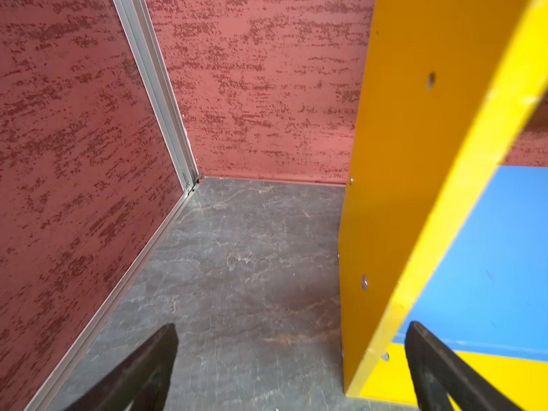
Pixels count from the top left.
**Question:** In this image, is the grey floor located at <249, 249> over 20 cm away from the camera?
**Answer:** yes

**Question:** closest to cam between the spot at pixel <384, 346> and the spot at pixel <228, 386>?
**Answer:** spot at pixel <384, 346>

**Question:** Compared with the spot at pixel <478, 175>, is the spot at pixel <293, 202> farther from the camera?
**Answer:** yes

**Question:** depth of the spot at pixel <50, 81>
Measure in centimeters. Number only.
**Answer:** 29.7

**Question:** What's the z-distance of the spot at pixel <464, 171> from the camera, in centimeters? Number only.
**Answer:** 6.7

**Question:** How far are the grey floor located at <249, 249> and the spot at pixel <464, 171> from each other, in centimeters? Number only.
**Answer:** 34.2

